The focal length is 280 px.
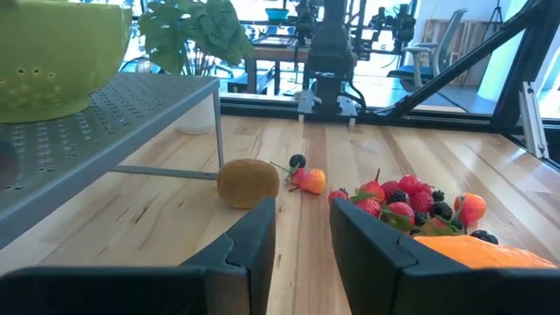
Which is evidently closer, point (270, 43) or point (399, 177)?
point (399, 177)

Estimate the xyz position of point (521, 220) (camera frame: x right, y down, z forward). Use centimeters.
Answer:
(28.0, 7.1, 32.9)

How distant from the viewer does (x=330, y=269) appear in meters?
0.256

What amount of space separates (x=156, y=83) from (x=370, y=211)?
261 mm

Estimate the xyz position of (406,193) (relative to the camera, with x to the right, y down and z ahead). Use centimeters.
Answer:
(14.9, 4.1, 33.8)

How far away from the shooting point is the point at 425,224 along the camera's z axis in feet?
0.994

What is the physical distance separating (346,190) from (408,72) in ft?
9.347

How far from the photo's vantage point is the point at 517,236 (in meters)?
0.302

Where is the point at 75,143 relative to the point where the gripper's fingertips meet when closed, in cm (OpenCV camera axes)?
(-13.0, -2.9, 5.4)

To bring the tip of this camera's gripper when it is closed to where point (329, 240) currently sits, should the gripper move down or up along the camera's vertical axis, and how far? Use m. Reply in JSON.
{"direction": "down", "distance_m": 0.063}

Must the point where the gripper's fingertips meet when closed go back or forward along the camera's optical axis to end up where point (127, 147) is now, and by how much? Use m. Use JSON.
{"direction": "forward", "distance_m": 0.065}

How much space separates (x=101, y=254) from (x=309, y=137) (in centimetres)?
36.7

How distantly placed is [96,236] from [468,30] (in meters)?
5.099

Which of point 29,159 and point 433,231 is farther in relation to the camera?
point 433,231

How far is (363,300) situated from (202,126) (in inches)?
19.49

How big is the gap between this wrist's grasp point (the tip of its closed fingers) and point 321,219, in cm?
21.8

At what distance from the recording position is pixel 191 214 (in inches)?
12.53

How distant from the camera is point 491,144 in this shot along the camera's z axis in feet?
1.725

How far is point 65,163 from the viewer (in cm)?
14.2

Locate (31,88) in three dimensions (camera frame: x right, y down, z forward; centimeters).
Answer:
(-14.9, -4.2, 16.6)

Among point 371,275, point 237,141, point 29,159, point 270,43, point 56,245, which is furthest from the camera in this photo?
point 270,43

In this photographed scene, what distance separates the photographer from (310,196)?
0.360 m

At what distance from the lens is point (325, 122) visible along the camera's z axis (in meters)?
0.601

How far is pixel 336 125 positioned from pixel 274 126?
0.423 feet

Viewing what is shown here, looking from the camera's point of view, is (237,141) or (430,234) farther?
(237,141)

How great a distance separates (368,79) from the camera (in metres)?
3.090

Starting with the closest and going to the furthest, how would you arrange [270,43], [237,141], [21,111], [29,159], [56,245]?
[29,159]
[21,111]
[56,245]
[237,141]
[270,43]
